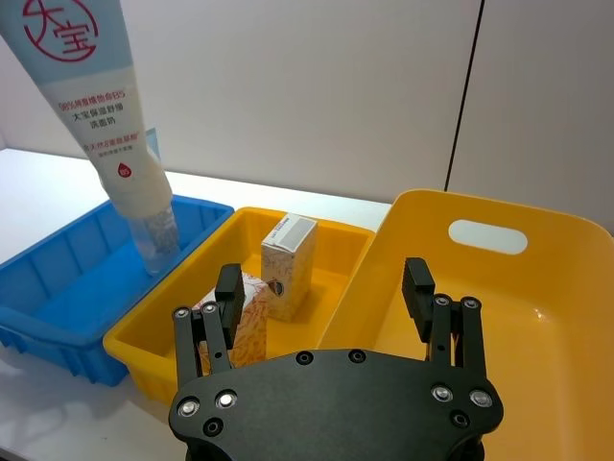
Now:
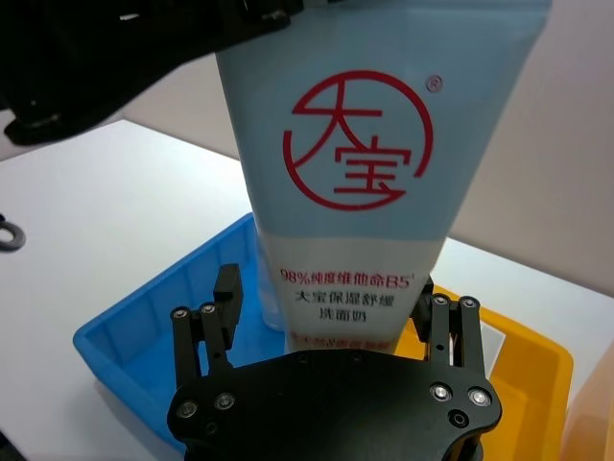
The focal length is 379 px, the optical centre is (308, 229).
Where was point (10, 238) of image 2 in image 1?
out of view
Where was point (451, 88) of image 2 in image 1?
out of view
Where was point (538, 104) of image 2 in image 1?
[335, 70]
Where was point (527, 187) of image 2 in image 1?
[348, 137]
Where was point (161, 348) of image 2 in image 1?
[51, 307]
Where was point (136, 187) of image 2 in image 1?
[20, 198]
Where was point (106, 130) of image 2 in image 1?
out of view
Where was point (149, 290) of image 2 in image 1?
[30, 253]
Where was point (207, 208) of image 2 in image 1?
[93, 204]
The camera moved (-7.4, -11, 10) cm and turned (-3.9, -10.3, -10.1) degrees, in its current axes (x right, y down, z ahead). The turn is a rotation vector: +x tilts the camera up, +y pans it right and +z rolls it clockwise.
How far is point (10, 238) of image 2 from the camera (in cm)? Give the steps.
In image 1: out of view, so can't triangulate
Estimated depth ≈ 50.7 cm
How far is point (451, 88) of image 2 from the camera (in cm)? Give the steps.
In image 1: out of view, so can't triangulate
Estimated depth ≈ 7.7 cm
